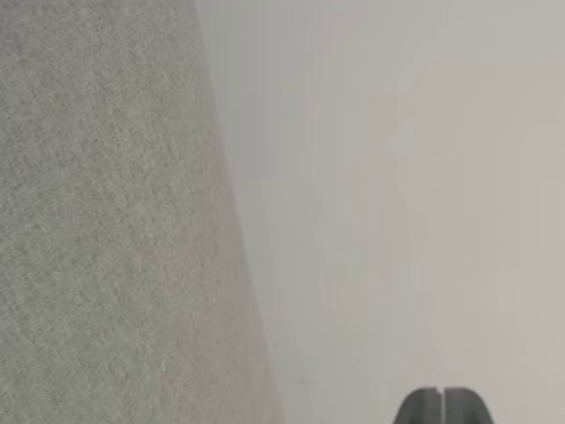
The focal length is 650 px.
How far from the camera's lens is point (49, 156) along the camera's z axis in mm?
234

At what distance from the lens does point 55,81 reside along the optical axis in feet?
0.792

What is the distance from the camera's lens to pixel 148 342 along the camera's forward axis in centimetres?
28.8

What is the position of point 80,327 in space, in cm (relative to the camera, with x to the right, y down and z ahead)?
(-6.7, 4.0, 24.2)

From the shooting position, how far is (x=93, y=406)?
0.245 m

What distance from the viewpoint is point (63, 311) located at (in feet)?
0.767

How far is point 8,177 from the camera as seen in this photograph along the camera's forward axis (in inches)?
8.45

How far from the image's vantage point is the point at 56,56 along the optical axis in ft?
0.797

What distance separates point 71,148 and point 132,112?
0.052m

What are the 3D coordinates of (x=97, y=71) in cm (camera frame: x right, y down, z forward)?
(-6.5, -5.0, 26.9)

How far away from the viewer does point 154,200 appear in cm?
30.6

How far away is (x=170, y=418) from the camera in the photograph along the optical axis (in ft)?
0.987

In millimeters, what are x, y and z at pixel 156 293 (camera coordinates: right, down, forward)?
(-53, 36, 300)
